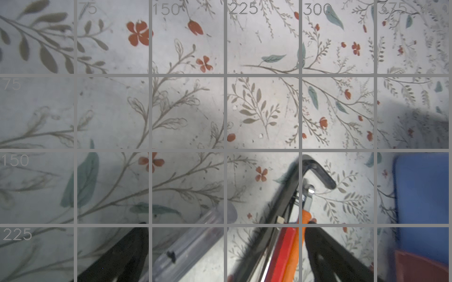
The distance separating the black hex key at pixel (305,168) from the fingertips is 8.8 cm.
